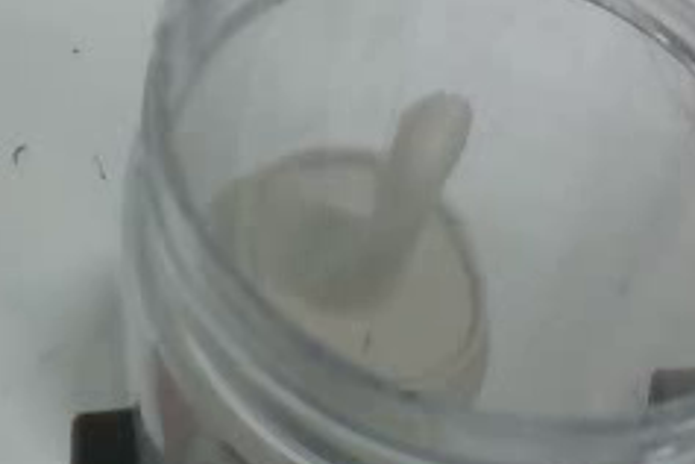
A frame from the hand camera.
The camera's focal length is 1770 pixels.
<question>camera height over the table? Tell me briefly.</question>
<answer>The lens's height over the table is 418 mm.</answer>
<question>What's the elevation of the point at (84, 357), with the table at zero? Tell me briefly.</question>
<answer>The point at (84, 357) is 0 mm above the table.</answer>
